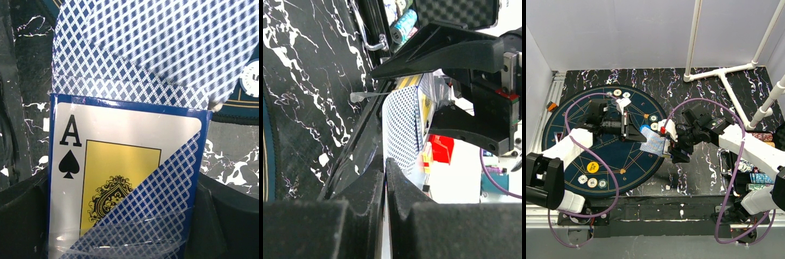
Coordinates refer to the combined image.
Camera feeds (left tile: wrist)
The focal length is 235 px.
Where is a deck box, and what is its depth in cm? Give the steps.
Position in the image: (120, 178)
Opposite edges: (49, 175), (197, 183)
Apparent size = √((197 − 49)² + (183 − 175)²) = 148 px
Actual size ≈ 6.2 cm
Distance from the camera = focal length × actual size / apparent size = 235 × 6.2 / 148 = 9.8 cm
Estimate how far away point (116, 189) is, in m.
0.097
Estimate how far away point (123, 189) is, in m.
0.096
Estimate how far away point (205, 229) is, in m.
0.084
